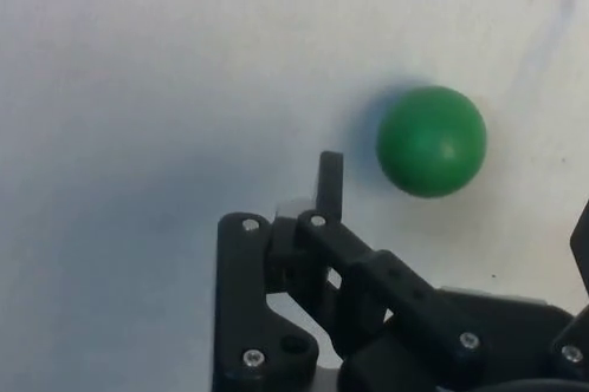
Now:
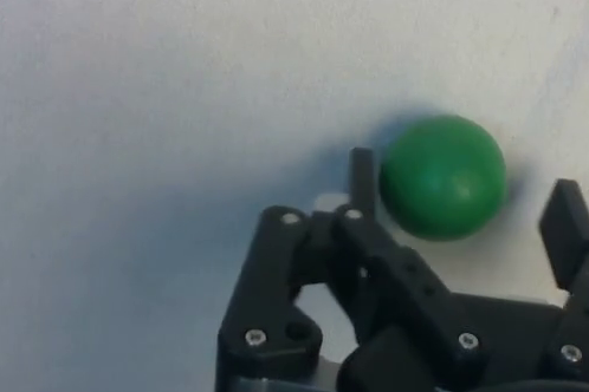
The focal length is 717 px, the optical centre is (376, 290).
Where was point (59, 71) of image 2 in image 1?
[98, 46]
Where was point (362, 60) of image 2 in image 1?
[361, 40]
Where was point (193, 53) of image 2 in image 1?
[214, 32]
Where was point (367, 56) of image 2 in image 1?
[365, 36]
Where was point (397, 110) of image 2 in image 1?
[392, 85]
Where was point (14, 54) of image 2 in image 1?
[60, 30]
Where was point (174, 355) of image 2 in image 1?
[191, 309]
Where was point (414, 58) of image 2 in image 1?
[407, 38]
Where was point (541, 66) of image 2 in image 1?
[518, 47]
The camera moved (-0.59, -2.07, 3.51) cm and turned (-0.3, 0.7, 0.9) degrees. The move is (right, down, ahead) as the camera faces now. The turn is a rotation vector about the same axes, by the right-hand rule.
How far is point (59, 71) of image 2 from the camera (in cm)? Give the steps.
Same point in image 1: (98, 46)
Lens distortion: small
With the camera's turn undone = (98, 46) rotated by (0.3, -0.7, -0.9) degrees = (84, 45)
Parallax in y = 45 - 71 = -26 px
Pixels from centre = 45 - 290 = -245 px
Depth = (focal length · move down - pixels from centre · move ahead) / parallax = (717 · (-2.07) - (-245) · 3.51) / (-26) = (-1484.19 - (-859.95)) / (-26) = -624.24 / (-26) = 24.0 cm
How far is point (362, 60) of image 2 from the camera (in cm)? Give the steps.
Same point in image 1: (361, 40)
Lens distortion: small
With the camera's turn undone = (361, 40) rotated by (0.3, -0.7, -0.9) degrees = (348, 36)
Parallax in y = 36 - 60 = -24 px
Pixels from centre = 36 - 290 = -254 px
Depth = (focal length · move down - pixels from centre · move ahead) / parallax = (717 · (-2.07) - (-254) · 3.51) / (-24) = (-1484.19 - (-891.54)) / (-24) = -592.65 / (-24) = 24.7 cm
